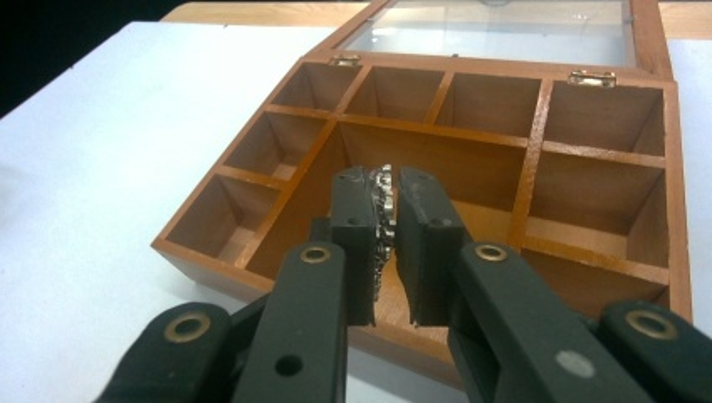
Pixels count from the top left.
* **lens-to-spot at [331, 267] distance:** 0.07 m
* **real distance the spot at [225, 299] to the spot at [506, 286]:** 0.22 m
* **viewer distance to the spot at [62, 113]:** 0.45 m
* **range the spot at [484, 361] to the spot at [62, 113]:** 0.56 m
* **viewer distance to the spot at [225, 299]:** 0.24 m
